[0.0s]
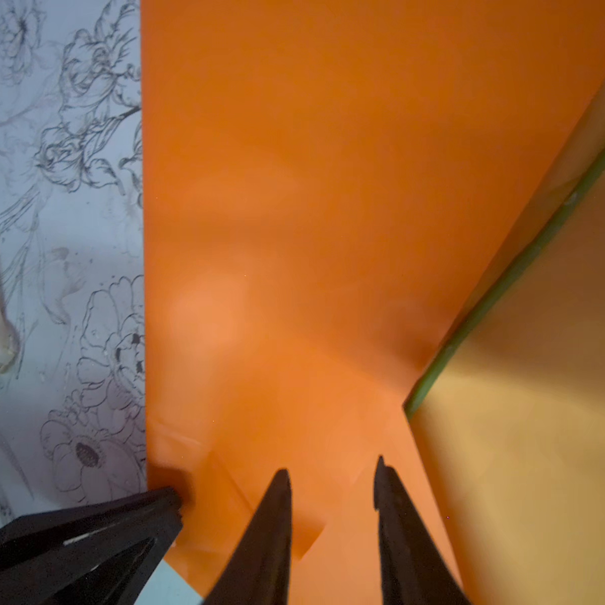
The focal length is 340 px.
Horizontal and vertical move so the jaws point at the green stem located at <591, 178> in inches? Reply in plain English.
The gripper is lined up with the green stem located at <591, 178> once it moves 4.0 inches to the right and 2.6 inches up.
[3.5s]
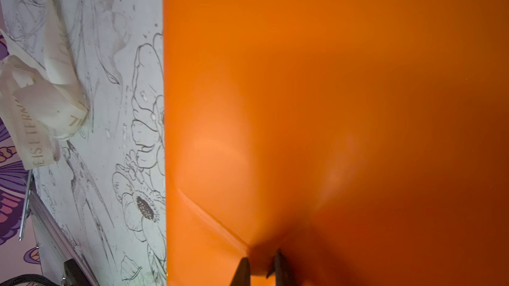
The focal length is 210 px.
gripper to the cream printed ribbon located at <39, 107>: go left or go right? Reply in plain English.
To bring the tool in line with the cream printed ribbon located at <39, 107>, nudge it left.
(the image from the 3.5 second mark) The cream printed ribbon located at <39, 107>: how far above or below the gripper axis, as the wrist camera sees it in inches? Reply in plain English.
The up/down offset of the cream printed ribbon located at <39, 107> from the tool axis, in the gripper's frame, is 1.7 inches up.
